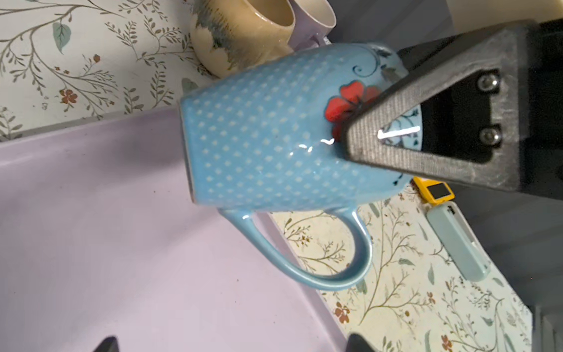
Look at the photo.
Work out how far the spot at pixel 553,262 is from the camera's viewpoint. Roughly is fine. Answer: 61 cm
Which is farther away in this picture, the spot at pixel 400,220 or the spot at pixel 278,7? Answer: the spot at pixel 400,220
What's the z-distance of the spot at pixel 137,177 from the camera? Roughly is fine. Answer: 24 cm
Depth reading at the spot at pixel 334,317? Roughly is fine. Answer: 30 cm
What depth would a depth sensor at the camera report for the spot at pixel 297,122? Roughly is fine. Answer: 15 cm
Less than 100 cm from the camera: is that where the spot at pixel 382,211 is? Return a boolean. Answer: true
Report the point-to-point distance between the spot at pixel 297,122 and the spot at pixel 334,317. Roughly is fine. Answer: 20 cm
